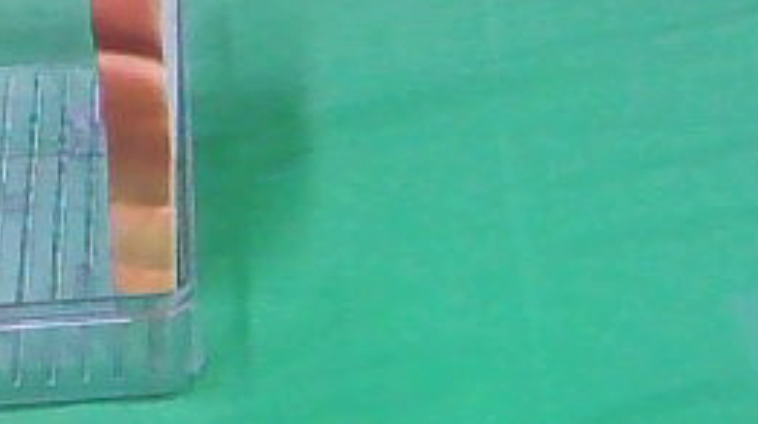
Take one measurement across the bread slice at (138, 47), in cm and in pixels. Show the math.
Actual size ~ 2.4 cm
Opposite edges: (96, 51), (177, 44)
Size in pixels = sqrt((177 - 96)**2 + (51 - 44)**2) = 81 px
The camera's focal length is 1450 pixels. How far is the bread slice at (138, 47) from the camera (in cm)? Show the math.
Depth = focal length * actual size / size in pixels = 1450 * 2.4 / 81 = 43.0 cm
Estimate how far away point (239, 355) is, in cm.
47.4
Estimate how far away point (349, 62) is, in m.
0.57
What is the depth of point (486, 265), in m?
0.50
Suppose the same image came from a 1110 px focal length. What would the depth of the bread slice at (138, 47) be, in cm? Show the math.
Depth = focal length * actual size / size in pixels = 1110 * 2.4 / 81 = 32.9 cm
